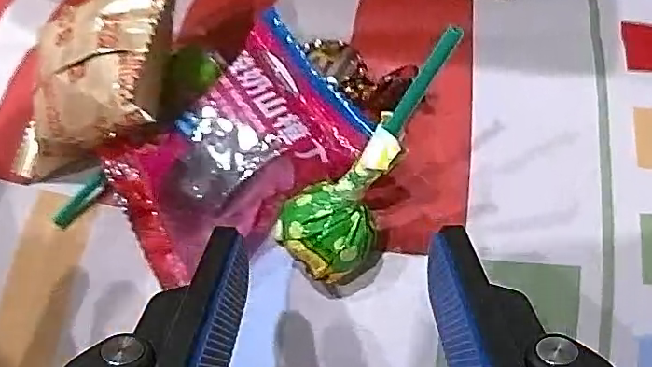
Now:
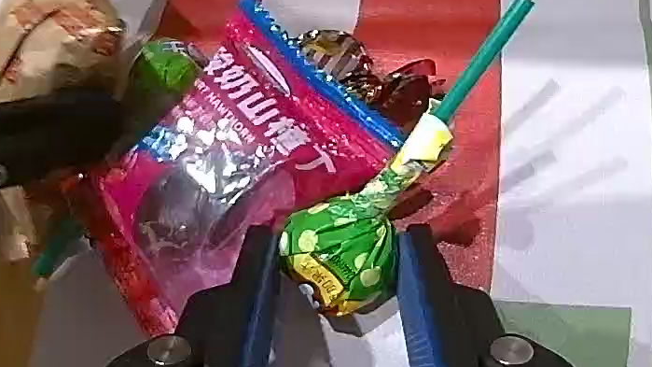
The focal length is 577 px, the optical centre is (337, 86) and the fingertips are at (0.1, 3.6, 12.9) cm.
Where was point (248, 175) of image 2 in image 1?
[257, 158]
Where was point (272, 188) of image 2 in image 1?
[275, 170]
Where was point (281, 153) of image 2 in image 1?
[285, 142]
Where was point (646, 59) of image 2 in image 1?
[595, 68]
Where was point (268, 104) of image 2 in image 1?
[278, 101]
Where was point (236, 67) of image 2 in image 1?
[255, 69]
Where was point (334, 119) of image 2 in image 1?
[330, 118]
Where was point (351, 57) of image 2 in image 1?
[349, 63]
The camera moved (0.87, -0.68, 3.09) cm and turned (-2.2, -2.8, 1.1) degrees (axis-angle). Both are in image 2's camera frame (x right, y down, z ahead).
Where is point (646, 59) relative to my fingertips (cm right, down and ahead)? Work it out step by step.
Same point in image 1: (595, 68)
Lens distortion: too large to triangulate
Depth ≈ 14.4 cm
Right of the camera ≈ 8.6 cm
Down from the camera ≈ -0.8 cm
Offset = (right, down, depth) - fingertips = (8.6, -0.8, 14.4) - (0.1, 3.6, 12.9) = (8.5, -4.4, 1.5) cm
Between the fingers? no
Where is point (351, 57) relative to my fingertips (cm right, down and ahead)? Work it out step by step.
Same point in image 1: (349, 63)
Lens distortion: small
With the camera's turn undone = (349, 63) rotated by (2.2, 2.8, -1.1) degrees = (377, 40)
Disparity in x = 377 - 351 = 26 px
Pixels from centre = 377 - 337 = 40 px
Depth = (focal length × move right - pixels from centre × move ahead) / disparity = (577 × 0.87 - 40 × 3.09) / 26 = (501.99 - 123.6) / 26 = 378.39 / 26 = 14.6 cm
Right of the camera = (x - centre x) × depth / focal length = (351 - 337) × 14.6 / 577 = 0.4 cm
Down from the camera = (y - centre y) × depth / focal length = (57 - 86) × 14.6 / 577 = -0.7 cm
Offset = (right, down, depth) - fingertips = (0.4, -0.7, 14.6) - (0.1, 3.6, 12.9) = (0.3, -4.3, 1.7) cm
Between the fingers? no
